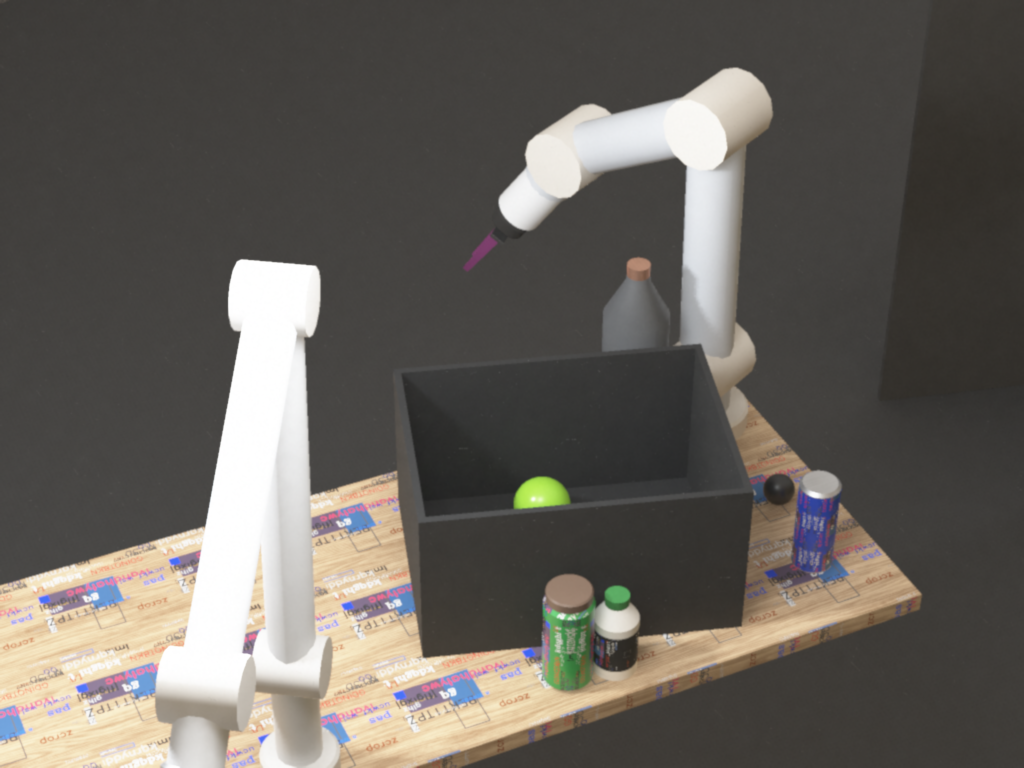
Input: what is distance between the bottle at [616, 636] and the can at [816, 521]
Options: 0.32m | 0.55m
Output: 0.32m
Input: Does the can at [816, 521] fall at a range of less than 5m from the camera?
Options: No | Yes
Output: Yes
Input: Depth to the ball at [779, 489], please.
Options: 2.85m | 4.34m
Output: 2.85m
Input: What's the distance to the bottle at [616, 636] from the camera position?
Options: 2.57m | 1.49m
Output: 2.57m
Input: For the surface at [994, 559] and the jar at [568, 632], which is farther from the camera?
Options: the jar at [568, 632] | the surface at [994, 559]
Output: the surface at [994, 559]
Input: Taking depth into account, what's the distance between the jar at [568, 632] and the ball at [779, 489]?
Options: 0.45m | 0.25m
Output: 0.45m
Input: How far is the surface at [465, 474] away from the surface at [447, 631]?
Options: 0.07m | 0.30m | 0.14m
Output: 0.30m
